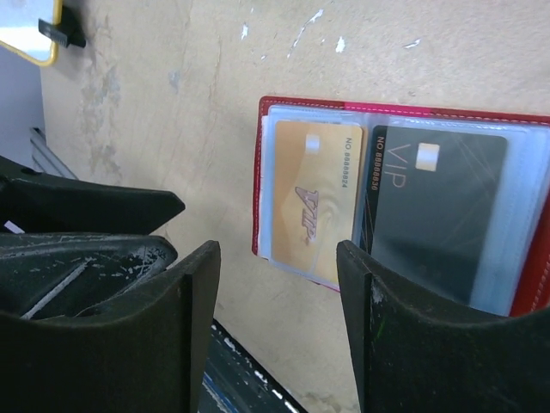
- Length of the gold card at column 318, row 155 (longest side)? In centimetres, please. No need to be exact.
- 9 centimetres, roughly.
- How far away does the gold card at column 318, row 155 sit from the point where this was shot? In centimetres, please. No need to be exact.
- I'd say 18 centimetres.
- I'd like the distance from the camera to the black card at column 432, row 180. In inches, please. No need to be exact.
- 5 inches or so.
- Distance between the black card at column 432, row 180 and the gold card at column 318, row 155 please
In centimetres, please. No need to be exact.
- My estimate is 6 centimetres.
